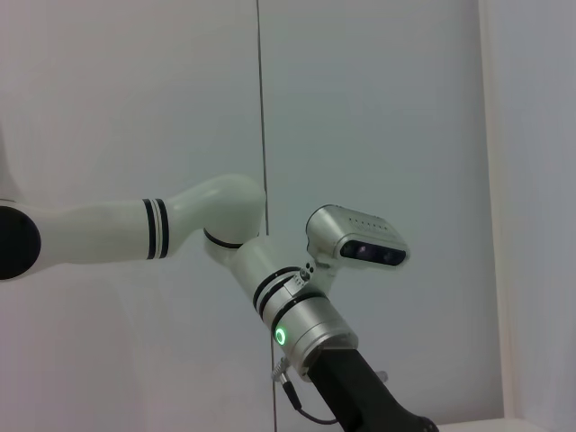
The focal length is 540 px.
1. Kindly provide the distance between the surface at (275, 214) and the surface at (155, 35). I need it in cm.
About 28.9cm
2. Range to the surface at (76, 175), in cm?
About 71.0cm
3. Camera distance of the surface at (248, 408), in cm?
About 72.9cm
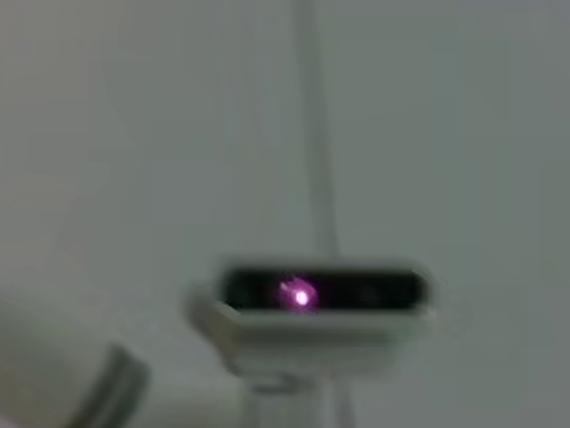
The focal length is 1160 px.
4. Kindly provide the distance between the surface at (501, 37) and the surface at (49, 128). I need it in cm.
About 29.1cm
5. Range to the surface at (538, 0), in cm?
About 75.5cm
6. Camera distance of the surface at (87, 97), in cm?
About 72.8cm
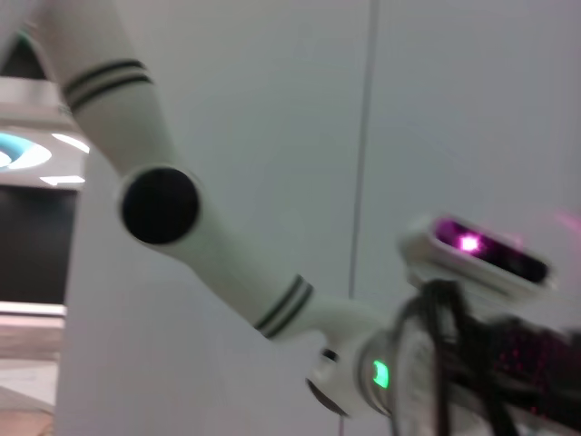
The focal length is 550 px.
7. Kindly provide the distance between the surface at (412, 36) and the surface at (543, 308). I need it in cm.
About 40.3cm
8. Range to the surface at (177, 66), in cm?
About 72.4cm
9. Camera distance of the surface at (412, 36), in cm?
About 74.6cm
